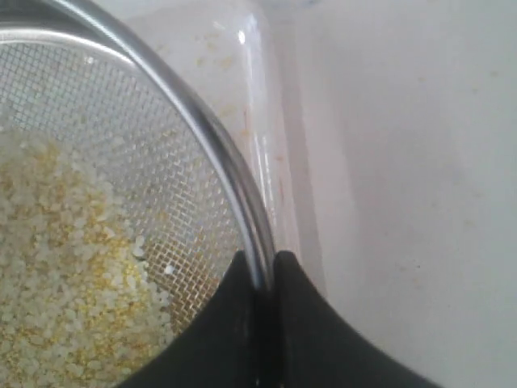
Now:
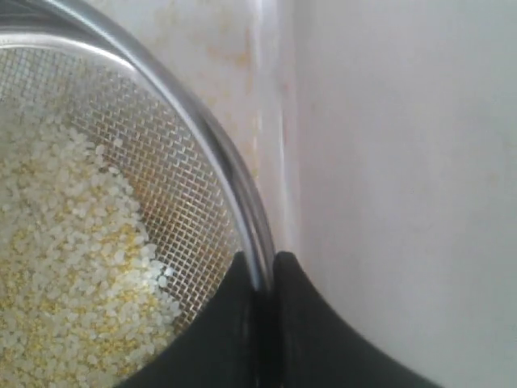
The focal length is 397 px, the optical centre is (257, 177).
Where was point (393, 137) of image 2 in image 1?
[389, 179]
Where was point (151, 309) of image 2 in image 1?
hidden
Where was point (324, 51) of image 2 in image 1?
[322, 105]
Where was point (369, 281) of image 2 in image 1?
[376, 311]
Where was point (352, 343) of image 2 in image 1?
on the gripper
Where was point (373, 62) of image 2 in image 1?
[367, 114]
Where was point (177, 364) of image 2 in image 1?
on the gripper
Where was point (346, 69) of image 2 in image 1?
[343, 120]
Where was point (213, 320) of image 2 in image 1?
on the gripper
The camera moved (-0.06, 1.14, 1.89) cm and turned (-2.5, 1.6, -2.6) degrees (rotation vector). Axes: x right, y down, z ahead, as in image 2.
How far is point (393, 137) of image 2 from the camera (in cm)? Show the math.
Match in image 1: (389, 179)
Lens distortion: small
Without the rotation = (389, 179) rotated by (2.5, -1.6, 2.6) degrees = (377, 167)
Parallax in y = 167 - 137 = 30 px
Pixels from centre = 167 - 177 = -10 px
Depth = (focal length · move down - pixels from centre · move ahead) / parallax = (397 · 1.14 - (-10) · 1.89) / 30 = (452.58 - (-18.9)) / 30 = 471.48 / 30 = 15.7 cm
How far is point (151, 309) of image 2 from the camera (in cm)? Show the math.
Match in image 1: hidden, so can't triangulate
Estimated depth ≈ 14.3 cm
